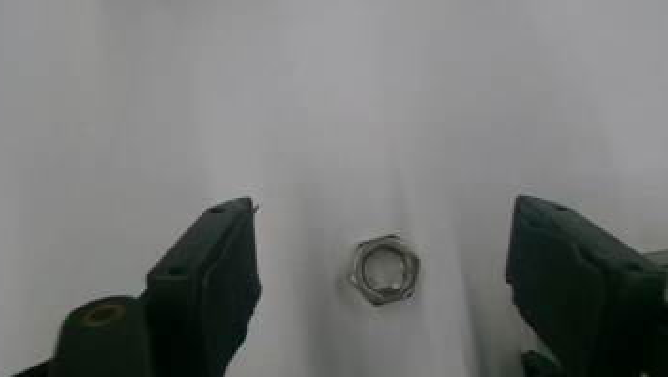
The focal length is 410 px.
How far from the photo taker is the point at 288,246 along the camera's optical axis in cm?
13.9

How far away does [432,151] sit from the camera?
14.3cm

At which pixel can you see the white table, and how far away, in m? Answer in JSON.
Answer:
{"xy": [229, 84], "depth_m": 0.146}

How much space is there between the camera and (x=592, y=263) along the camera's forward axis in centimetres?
6.9

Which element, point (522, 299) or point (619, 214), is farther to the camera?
point (619, 214)

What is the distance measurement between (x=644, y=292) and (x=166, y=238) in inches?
5.10

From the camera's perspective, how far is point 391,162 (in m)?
0.143

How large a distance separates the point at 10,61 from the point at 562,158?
0.196 metres

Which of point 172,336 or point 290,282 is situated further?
point 290,282

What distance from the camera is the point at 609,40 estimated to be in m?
0.149

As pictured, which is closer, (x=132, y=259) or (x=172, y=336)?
(x=172, y=336)

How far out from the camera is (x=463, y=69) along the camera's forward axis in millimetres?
148

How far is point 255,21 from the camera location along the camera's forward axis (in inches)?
5.89

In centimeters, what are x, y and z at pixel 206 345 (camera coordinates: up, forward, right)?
(-2.6, 6.8, -2.1)

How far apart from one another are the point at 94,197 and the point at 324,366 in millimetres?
96

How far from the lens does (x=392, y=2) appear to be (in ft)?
0.495

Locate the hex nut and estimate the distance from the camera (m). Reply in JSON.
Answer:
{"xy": [385, 271], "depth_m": 0.137}

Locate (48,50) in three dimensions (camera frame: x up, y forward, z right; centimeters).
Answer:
(4.8, 14.8, -10.0)

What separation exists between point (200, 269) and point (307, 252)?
0.235ft
